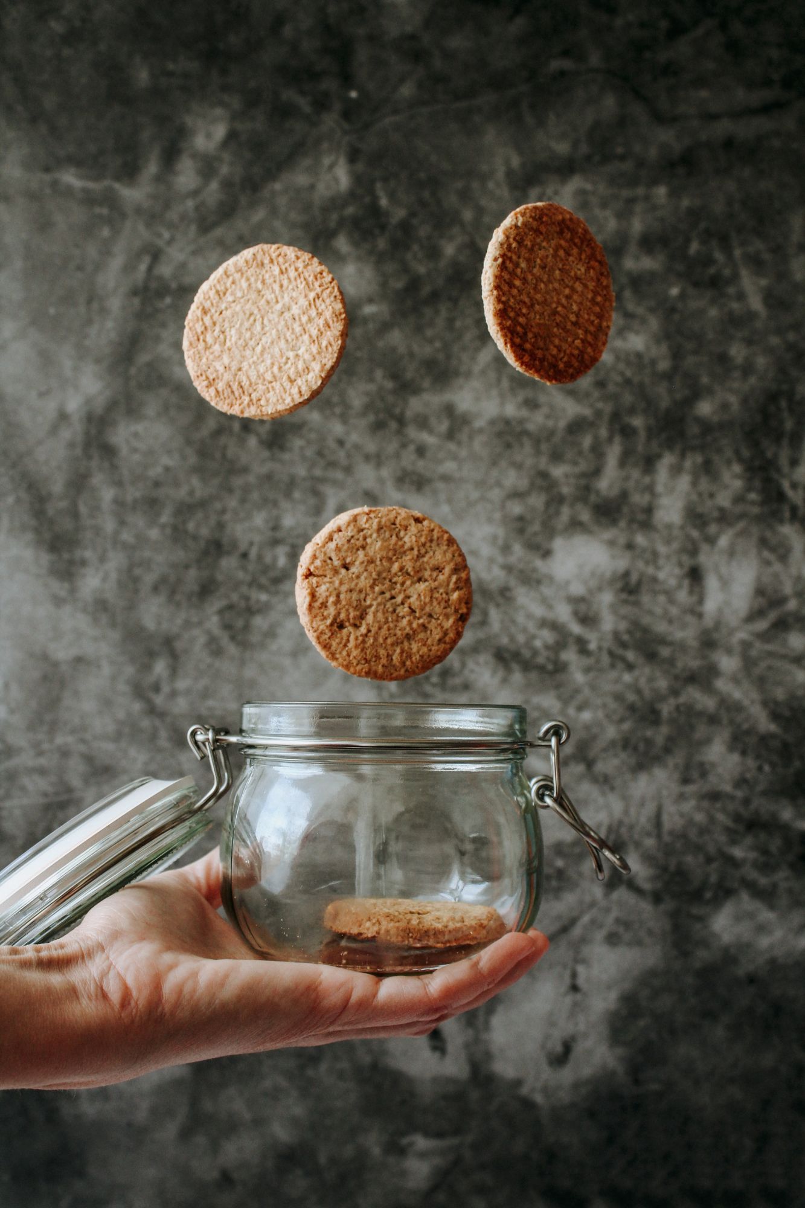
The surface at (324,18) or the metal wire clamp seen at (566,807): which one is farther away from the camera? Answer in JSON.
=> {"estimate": "surface at (324,18)"}
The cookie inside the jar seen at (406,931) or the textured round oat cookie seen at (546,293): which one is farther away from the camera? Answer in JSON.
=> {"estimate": "textured round oat cookie"}
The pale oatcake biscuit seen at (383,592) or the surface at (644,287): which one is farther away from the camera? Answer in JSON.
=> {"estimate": "surface at (644,287)"}
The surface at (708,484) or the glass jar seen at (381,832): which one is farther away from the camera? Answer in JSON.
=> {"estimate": "surface at (708,484)"}
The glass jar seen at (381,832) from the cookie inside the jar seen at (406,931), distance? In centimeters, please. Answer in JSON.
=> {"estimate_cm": 3}
